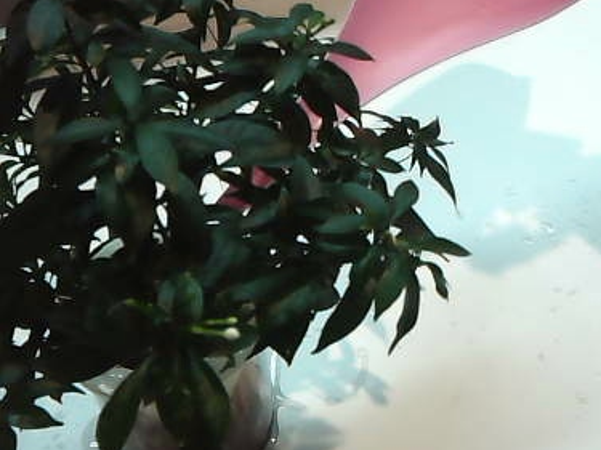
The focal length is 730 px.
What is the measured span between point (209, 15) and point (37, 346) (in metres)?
0.142

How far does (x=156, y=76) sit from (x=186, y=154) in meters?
0.057

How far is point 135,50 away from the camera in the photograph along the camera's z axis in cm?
24.5

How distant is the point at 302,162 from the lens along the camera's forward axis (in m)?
0.251

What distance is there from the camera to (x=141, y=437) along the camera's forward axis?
1.401ft

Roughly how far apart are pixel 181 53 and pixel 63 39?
0.149 feet

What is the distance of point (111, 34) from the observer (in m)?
0.242

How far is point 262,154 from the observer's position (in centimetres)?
23.8

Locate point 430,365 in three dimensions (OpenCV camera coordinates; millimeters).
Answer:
(91, 99, 508)

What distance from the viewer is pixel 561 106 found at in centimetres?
68.2

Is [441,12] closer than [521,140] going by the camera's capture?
Yes

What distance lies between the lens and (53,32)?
0.222m

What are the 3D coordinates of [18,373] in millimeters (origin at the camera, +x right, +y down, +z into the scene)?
(-99, 52, 264)

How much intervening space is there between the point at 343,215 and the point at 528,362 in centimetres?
33.0

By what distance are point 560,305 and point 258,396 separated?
0.790 ft

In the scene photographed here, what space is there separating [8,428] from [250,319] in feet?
0.327

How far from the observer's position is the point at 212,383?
18.9 cm

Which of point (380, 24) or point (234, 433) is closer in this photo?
point (380, 24)

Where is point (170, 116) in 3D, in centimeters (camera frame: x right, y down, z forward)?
(-3.8, -3.2, 21.8)

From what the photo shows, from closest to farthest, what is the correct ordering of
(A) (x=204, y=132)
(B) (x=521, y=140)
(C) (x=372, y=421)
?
(A) (x=204, y=132)
(C) (x=372, y=421)
(B) (x=521, y=140)

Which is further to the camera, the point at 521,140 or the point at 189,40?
the point at 521,140

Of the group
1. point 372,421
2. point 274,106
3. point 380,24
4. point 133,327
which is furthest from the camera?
point 372,421

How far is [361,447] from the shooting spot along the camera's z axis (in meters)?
0.472
